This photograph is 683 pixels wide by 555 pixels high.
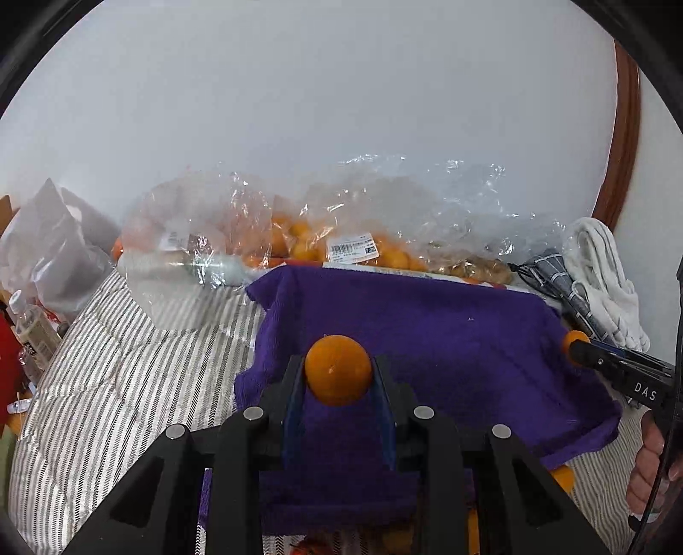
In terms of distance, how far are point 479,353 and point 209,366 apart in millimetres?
243

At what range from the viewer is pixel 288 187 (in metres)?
0.333

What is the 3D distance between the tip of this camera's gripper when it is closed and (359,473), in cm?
7.3

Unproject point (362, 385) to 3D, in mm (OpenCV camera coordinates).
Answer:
(10, 37, 104)

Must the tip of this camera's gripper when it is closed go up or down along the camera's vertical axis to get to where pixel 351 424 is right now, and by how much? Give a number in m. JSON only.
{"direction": "down", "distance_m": 0.051}

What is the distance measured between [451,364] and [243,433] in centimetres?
19.6

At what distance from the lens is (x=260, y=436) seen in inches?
2.73

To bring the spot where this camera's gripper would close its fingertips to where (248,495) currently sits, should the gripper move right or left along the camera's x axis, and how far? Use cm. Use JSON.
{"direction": "left", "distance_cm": 2.0}

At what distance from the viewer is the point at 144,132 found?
0.253 meters

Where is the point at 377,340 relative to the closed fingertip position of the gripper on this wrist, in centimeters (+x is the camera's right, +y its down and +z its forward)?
(3.4, 0.5, 9.4)

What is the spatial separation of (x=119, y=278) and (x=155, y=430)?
0.215 m

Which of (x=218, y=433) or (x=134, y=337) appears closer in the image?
(x=218, y=433)

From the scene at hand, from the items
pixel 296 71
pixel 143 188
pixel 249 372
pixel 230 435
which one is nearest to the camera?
pixel 230 435

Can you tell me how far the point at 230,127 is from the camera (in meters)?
0.280

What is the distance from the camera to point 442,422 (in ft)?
0.230

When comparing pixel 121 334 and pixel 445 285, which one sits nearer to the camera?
pixel 121 334

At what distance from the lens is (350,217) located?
1.006 ft

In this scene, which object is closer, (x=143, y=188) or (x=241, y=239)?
(x=241, y=239)

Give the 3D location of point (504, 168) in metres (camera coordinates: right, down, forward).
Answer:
(0.279, -0.213, 0.341)

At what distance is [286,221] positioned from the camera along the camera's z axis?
0.302m

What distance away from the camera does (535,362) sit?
0.220 m

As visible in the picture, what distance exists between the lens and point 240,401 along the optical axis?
13.1 centimetres

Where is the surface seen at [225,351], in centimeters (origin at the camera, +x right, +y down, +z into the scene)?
(-9.2, 4.6, 19.7)

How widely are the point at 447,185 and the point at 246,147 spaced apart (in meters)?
0.276

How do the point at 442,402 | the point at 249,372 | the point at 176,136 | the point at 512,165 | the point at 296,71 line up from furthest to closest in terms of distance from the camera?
the point at 512,165, the point at 176,136, the point at 296,71, the point at 442,402, the point at 249,372

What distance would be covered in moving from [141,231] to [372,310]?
0.263 m

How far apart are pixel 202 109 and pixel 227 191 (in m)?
0.144
